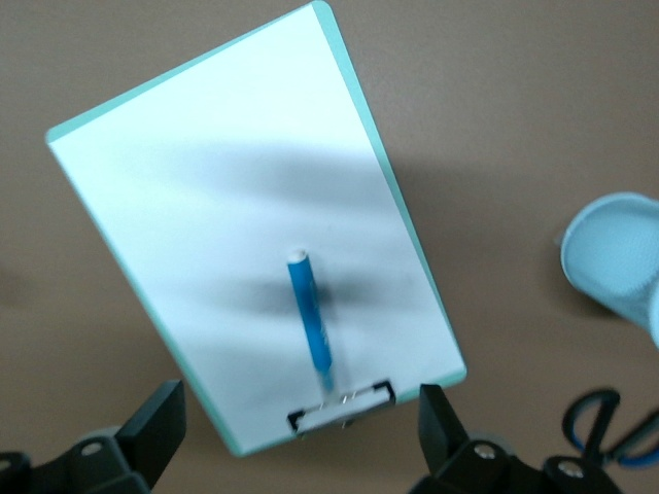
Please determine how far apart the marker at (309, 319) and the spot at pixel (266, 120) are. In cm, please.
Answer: Around 15.1 cm, point to point.
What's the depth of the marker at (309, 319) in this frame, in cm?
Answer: Roughly 30.9 cm.
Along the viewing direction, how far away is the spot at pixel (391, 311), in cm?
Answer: Depth: 31.9 cm.
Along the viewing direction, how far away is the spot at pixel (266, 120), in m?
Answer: The depth is 0.281 m.
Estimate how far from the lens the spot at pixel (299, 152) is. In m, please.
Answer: Roughly 0.286 m from the viewpoint.
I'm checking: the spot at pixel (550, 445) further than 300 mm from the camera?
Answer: Yes
